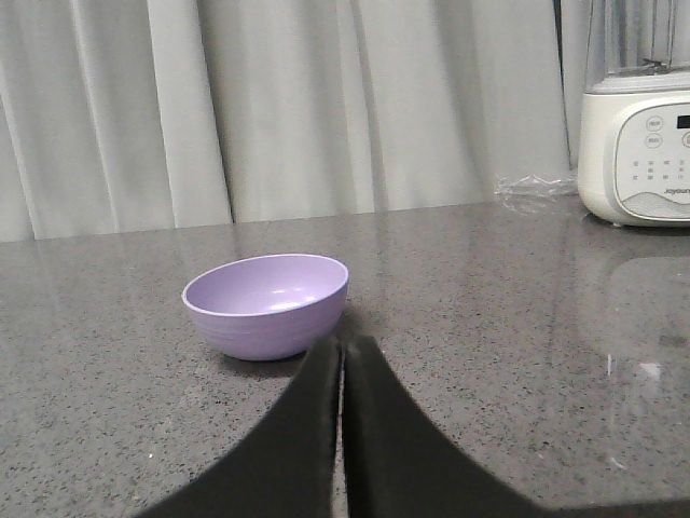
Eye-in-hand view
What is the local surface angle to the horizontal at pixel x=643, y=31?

roughly 87°

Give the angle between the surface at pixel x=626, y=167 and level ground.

roughly 89°

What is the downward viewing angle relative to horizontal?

roughly 18°

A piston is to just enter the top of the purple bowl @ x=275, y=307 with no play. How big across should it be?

roughly 127 millimeters

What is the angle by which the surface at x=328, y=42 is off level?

roughly 86°

